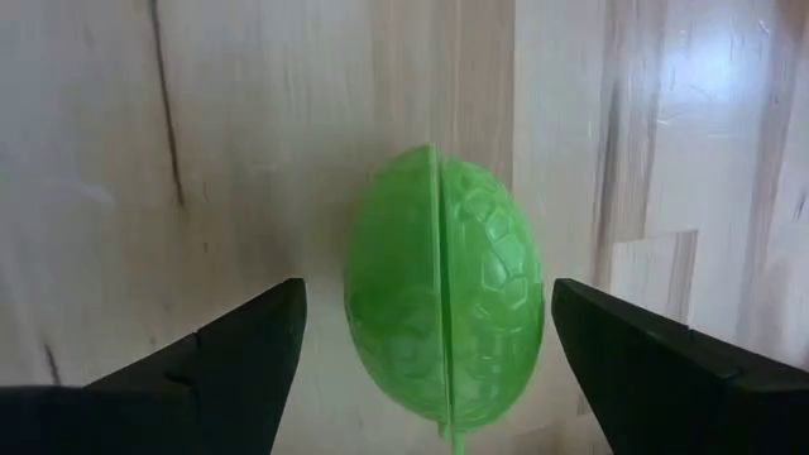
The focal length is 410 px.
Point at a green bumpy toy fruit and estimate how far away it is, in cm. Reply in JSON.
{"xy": [445, 301], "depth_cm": 8.4}
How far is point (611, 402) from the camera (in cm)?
8.5
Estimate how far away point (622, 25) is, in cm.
13.3
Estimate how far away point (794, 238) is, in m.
0.18
